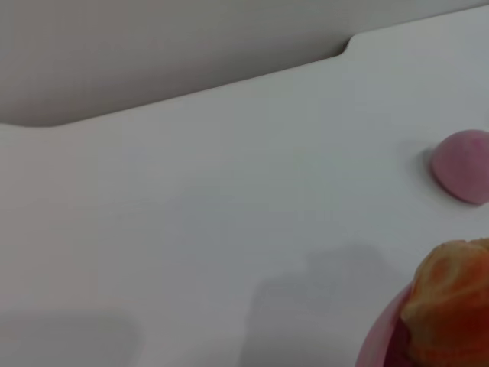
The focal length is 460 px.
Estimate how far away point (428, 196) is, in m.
0.383
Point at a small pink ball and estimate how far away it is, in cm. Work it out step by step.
Pixel: (461, 157)
Edges: (460, 131), (460, 199)
Apparent span = 199 - 131 = 68 px
Actual span ≈ 5.7 cm
Depth = focal length × actual span / apparent span = 460 × 5.7 / 68 = 38.6 cm
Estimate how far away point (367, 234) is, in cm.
33.8
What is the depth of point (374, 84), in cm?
46.9
